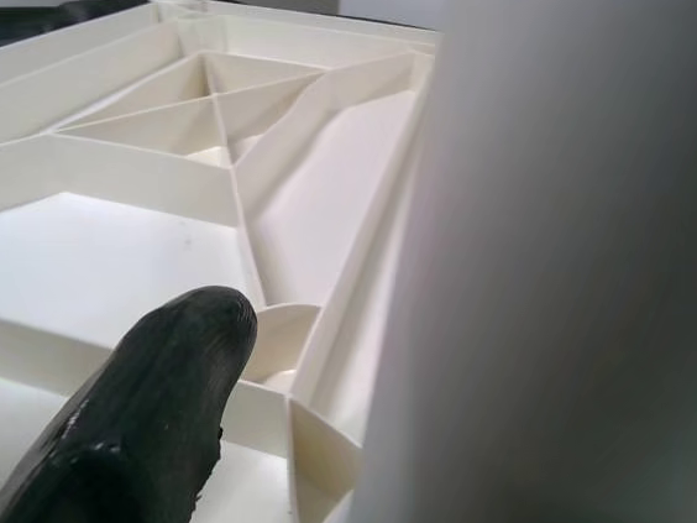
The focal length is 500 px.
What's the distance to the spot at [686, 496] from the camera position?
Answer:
65 mm
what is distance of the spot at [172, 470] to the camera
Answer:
77 mm
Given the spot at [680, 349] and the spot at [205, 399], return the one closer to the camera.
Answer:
the spot at [205, 399]
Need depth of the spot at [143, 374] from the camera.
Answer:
68 mm
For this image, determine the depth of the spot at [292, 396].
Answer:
109 mm
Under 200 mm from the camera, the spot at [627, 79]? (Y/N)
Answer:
Y
